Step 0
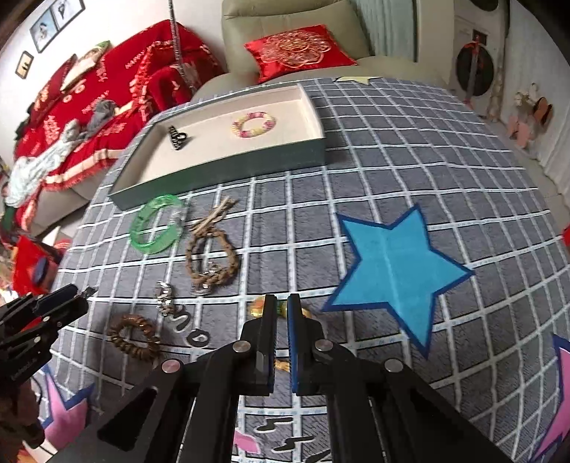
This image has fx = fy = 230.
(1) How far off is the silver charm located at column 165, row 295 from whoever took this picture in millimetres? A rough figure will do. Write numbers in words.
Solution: One hundred seventy-nine millimetres.
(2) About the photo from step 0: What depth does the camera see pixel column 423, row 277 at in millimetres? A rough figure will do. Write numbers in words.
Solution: One hundred fifty-seven millimetres.
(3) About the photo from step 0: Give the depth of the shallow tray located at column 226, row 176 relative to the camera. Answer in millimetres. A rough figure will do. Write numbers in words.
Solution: Two hundred forty-eight millimetres.
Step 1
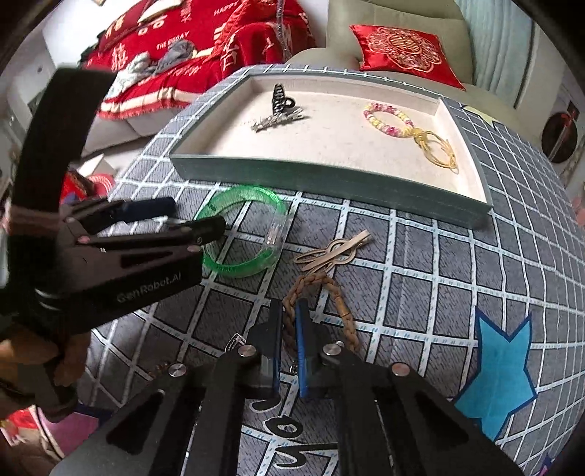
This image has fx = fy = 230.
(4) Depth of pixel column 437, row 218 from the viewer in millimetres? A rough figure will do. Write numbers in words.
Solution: One hundred fifty-eight millimetres.
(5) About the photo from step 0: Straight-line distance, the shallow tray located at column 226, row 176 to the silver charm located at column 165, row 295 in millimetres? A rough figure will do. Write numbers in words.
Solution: One hundred forty-four millimetres.
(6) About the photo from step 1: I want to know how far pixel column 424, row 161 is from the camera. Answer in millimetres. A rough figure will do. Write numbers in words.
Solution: One hundred eighty-eight millimetres.
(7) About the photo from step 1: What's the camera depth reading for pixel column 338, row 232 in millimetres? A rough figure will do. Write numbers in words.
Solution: One hundred sixty-four millimetres.
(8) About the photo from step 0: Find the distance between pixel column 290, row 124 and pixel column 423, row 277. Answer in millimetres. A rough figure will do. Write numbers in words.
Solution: Two hundred sixty-seven millimetres.
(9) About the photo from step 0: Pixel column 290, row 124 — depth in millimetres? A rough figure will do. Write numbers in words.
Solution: Three hundred nine millimetres.
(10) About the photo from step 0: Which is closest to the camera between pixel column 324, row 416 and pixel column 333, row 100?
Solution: Pixel column 324, row 416.
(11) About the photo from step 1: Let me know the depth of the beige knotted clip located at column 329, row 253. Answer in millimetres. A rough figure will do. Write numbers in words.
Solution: One hundred fifty-four millimetres.
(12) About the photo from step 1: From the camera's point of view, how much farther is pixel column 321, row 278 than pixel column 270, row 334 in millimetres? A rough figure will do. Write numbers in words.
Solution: Sixty-two millimetres.
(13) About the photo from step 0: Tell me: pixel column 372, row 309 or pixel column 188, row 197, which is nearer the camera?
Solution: Pixel column 372, row 309.
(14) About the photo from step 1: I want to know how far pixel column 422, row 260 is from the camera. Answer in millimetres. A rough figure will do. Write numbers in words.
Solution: One hundred forty-six millimetres.
